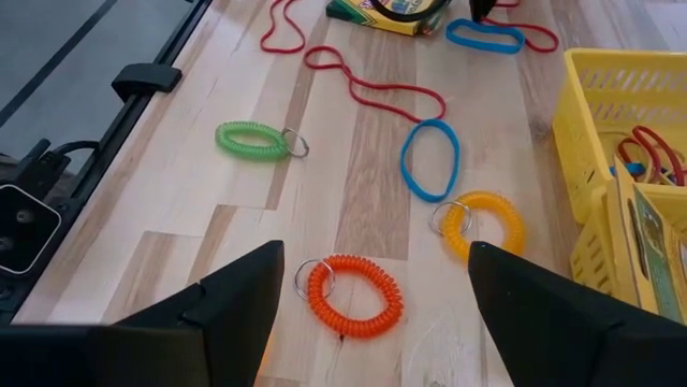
The distance separating the yellow coil seen at <485, 227> from the fingertips is 139 millimetres.
I need to move sideways to line up with the green coil seen at <256, 141>, and the move is 79 millimetres left.
To line the gripper up with the orange coil seen at <353, 296>, it should move 5 millimetres left and 71 millimetres down.
Along where the gripper points, the separation between its tips and the orange coil seen at <353, 296> is 75 millimetres.
